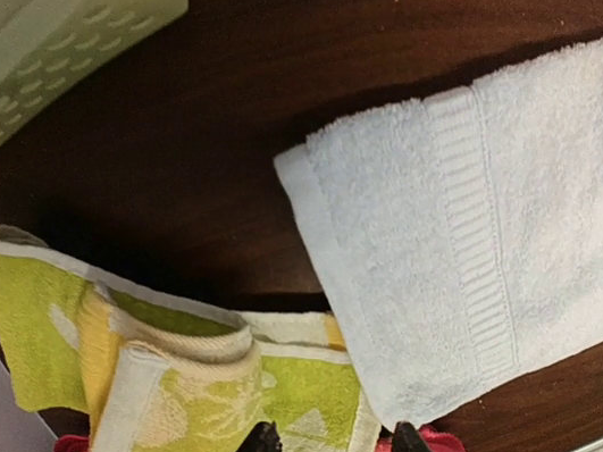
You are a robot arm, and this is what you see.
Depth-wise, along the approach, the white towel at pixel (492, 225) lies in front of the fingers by 0.089 metres.
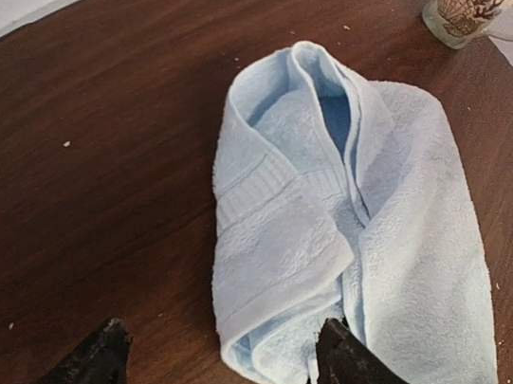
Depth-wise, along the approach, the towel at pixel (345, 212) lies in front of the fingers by 0.103 metres.
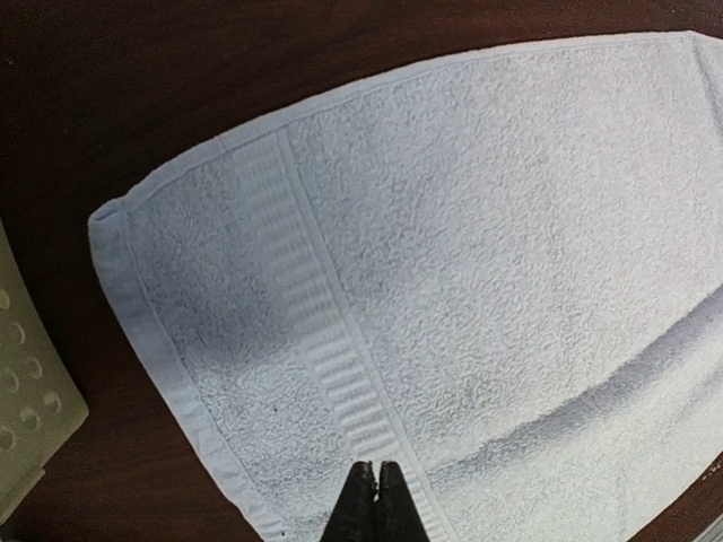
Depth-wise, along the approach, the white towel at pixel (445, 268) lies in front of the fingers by 0.070 metres.
